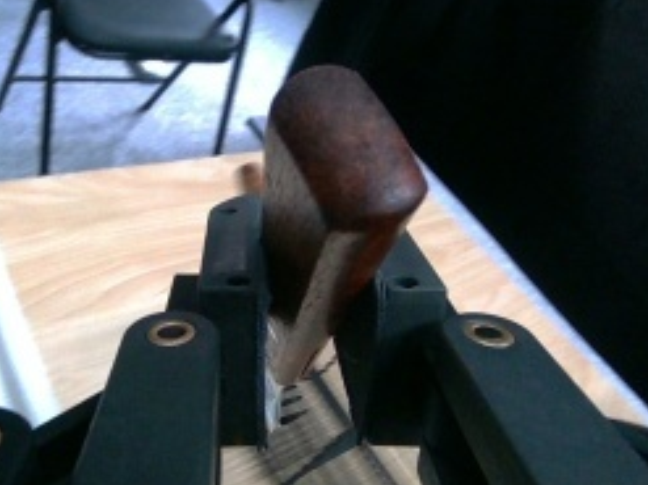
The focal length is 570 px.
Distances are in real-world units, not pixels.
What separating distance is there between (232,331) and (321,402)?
369mm

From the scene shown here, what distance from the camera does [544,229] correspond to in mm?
1467

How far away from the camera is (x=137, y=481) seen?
0.161 feet

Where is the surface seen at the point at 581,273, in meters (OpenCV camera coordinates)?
(0.590, 0.072, 1.421)

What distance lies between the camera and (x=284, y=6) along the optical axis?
2523mm

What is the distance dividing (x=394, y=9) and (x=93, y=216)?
49.84 inches

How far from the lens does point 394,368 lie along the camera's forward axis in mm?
82

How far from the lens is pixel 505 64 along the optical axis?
4.836ft

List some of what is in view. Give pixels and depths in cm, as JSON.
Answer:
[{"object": "wooden handle", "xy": [331, 192], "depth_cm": 6.4}]

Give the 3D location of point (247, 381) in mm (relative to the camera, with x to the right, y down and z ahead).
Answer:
(-11, 20, 80)

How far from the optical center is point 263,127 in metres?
1.73

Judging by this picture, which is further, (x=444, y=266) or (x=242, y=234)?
(x=444, y=266)

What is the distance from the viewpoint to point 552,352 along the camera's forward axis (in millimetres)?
608

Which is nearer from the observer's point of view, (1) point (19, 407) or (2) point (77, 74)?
(1) point (19, 407)

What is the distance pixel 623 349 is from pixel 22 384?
4.420 ft

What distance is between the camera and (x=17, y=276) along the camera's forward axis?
1.265ft

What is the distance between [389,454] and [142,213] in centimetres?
27.8

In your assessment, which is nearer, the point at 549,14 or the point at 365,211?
the point at 365,211
